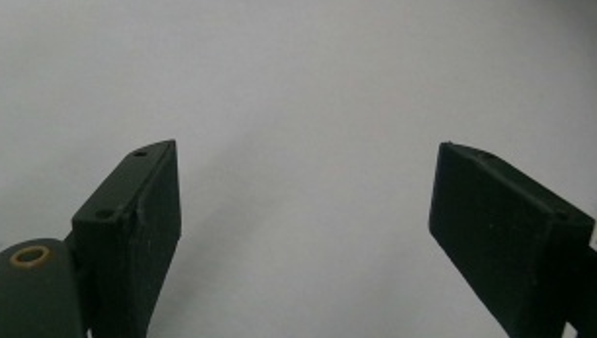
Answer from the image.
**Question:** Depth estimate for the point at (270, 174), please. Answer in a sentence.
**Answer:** It's roughly 16.8 centimetres from the lens.

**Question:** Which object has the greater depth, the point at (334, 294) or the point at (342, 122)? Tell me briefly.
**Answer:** the point at (342, 122)

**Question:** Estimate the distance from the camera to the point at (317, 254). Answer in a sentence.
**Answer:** That's 16.1 centimetres.

